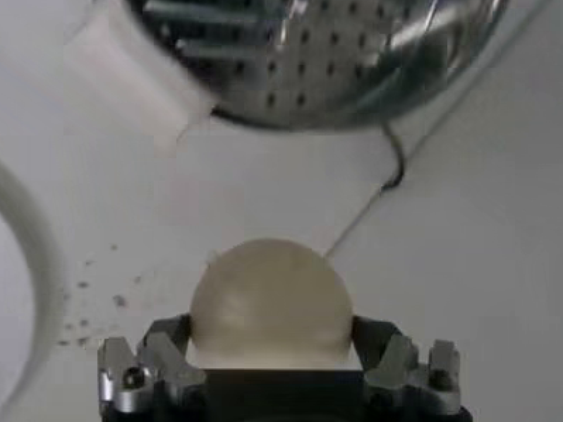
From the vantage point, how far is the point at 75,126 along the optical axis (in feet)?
1.40

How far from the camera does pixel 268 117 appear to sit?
0.34 meters

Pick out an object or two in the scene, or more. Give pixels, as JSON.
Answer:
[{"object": "baozi", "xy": [270, 305]}]

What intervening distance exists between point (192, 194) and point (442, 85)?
270 millimetres

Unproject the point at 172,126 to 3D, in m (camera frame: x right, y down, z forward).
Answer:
(-0.065, -0.050, 0.272)

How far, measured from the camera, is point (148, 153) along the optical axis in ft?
1.50

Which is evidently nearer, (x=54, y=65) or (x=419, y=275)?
(x=54, y=65)

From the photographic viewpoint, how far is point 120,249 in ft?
1.52

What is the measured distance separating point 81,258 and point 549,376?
0.73m

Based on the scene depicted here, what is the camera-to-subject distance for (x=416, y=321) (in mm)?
632

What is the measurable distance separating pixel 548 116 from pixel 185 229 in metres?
0.52

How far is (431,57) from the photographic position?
32.4 centimetres

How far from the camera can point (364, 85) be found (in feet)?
1.17

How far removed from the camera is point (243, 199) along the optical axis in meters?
0.51

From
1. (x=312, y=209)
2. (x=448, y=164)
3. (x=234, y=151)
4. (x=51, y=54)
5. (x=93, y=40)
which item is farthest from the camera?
(x=448, y=164)

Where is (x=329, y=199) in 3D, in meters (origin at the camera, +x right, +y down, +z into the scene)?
(0.055, -0.013, 0.548)

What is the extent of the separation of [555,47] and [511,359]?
0.45m

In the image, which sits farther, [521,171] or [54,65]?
[521,171]
